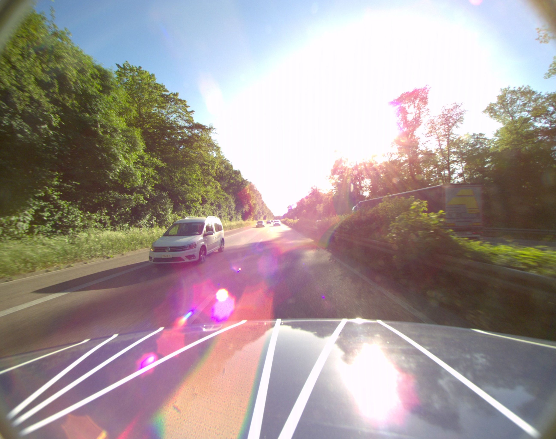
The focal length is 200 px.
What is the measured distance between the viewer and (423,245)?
4331mm

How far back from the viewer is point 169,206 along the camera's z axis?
2141 centimetres

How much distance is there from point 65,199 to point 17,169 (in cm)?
700

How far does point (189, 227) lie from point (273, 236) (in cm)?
1001

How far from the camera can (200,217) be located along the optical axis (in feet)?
100

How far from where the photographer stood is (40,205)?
967 cm

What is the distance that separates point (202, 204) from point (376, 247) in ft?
99.9

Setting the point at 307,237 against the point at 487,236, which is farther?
the point at 307,237

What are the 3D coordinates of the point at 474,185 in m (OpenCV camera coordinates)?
(11.00, -2.04, 11.00)

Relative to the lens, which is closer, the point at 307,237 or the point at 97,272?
the point at 97,272

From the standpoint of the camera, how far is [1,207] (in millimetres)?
7602

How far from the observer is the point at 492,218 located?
36.3 feet

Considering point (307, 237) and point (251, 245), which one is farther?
point (307, 237)

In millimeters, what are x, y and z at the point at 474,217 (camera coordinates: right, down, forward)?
(11044, -265, 11038)

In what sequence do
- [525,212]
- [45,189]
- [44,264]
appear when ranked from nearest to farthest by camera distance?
[44,264] < [45,189] < [525,212]

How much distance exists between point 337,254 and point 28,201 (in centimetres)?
1353

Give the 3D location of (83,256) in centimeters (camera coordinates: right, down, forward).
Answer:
(-818, 143, 817)

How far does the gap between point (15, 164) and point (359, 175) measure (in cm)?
6218

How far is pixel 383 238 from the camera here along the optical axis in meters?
6.99

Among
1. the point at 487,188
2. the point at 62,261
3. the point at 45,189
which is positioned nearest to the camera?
the point at 62,261

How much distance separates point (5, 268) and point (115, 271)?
273cm

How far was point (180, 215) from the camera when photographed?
24.9 m

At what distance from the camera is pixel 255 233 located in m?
23.2
